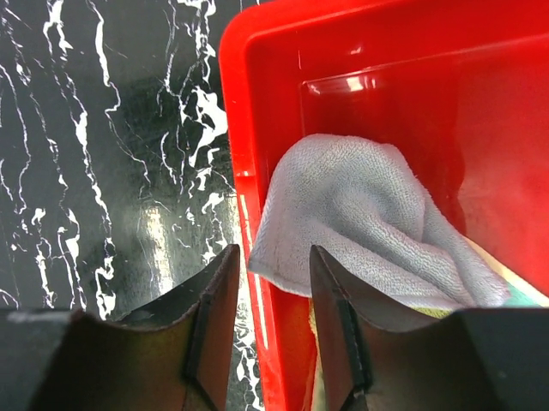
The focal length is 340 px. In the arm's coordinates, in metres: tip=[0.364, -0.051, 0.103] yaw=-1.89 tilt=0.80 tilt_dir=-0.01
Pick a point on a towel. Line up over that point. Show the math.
Towel: pixel (347, 196)
Where the gripper would land: (279, 248)
Error right in the image ≈ 0.028 m
Error up in the image ≈ 0.022 m
Image right, in the arm's axes = (cos(yaw), sin(yaw)) = (cos(-1.89), sin(-1.89)) = (-0.314, -0.949)
Image up, in the arm's axes = (-sin(yaw), cos(yaw)) = (0.949, -0.314)
Move = error right · image right + error up · image up = 0.028 · (-0.314, -0.949) + 0.022 · (0.949, -0.314) = (0.012, -0.033) m
New position = tip + move = (0.364, -0.051) + (0.012, -0.033) = (0.376, -0.084) m
Distance to move = √(0.012² + (-0.033)²) = 0.035 m
Lined up before the move (within 0.02 m)? 0.035 ≥ 0.02, so no
